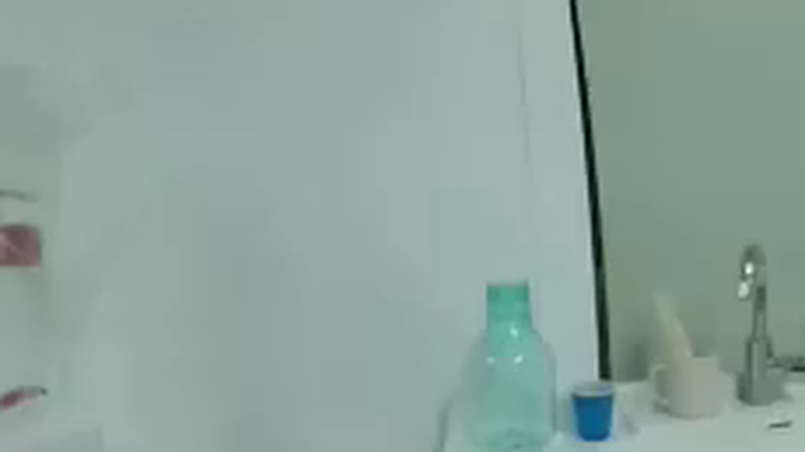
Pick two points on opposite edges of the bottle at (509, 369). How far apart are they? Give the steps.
True size: about 12.3 cm
Edge pixels: (467, 369), (554, 369)
Size in pixels = 554 - 467 = 87 px
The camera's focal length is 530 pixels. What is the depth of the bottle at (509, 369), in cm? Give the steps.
Depth = focal length * true size / size in pixels = 530 * 12.3 / 87 = 74.9 cm
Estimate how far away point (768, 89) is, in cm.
94.7
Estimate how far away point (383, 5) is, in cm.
91.8
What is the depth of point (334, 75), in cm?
92.2
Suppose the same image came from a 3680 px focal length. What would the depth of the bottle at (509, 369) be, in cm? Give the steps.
Depth = focal length * true size / size in pixels = 3680 * 12.3 / 87 = 520.3 cm
